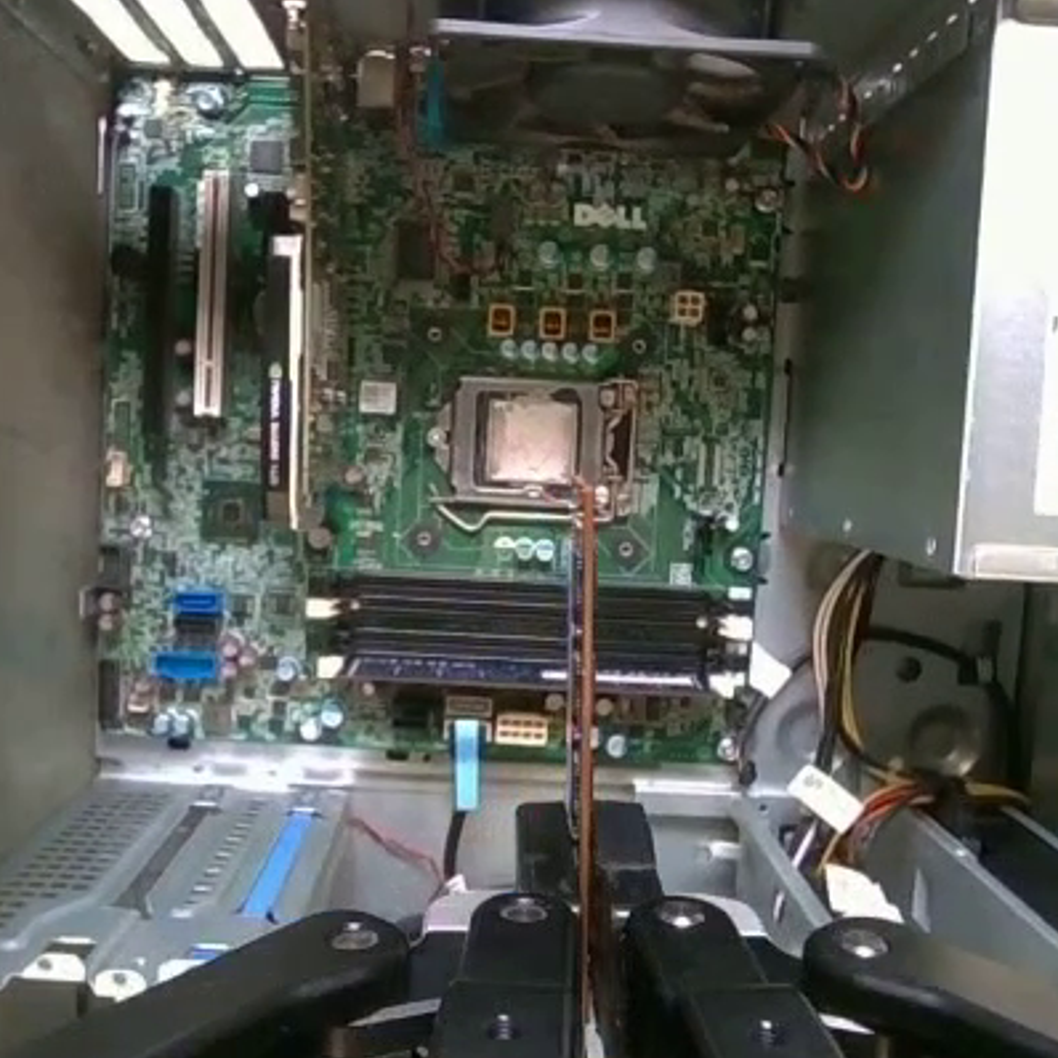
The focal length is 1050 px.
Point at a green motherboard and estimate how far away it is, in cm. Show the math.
Pixel: (525, 320)
Endpoints: (107, 406), (762, 441)
Size in pixels = √((762 - 107)² + (441 - 406)²) = 656 px
True size ≈ 24.1 cm
Depth = focal length × true size / size in pixels = 1050 × 24.1 / 656 = 38.6 cm
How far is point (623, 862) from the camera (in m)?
0.144
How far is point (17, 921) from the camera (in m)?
0.284
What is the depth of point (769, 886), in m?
0.352
